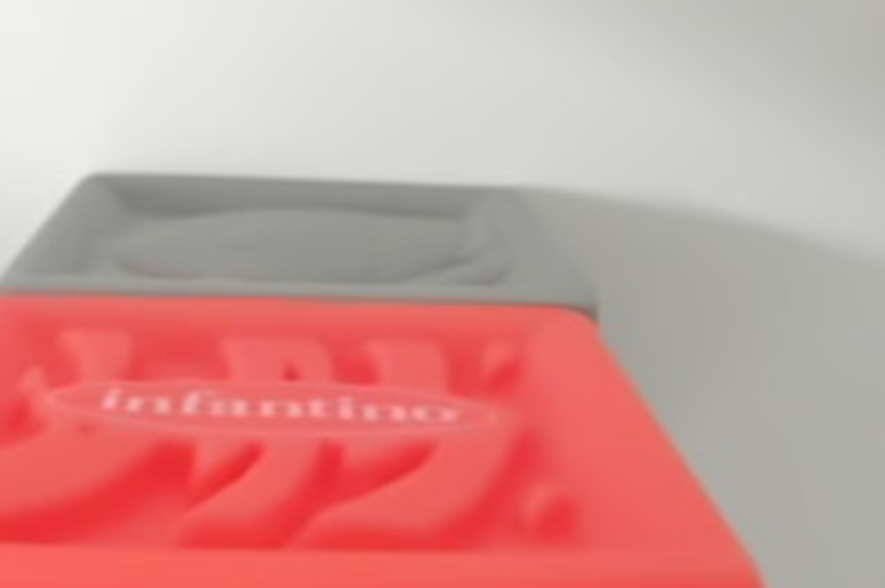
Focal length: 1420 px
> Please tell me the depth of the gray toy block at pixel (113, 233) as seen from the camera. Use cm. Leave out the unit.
15.2
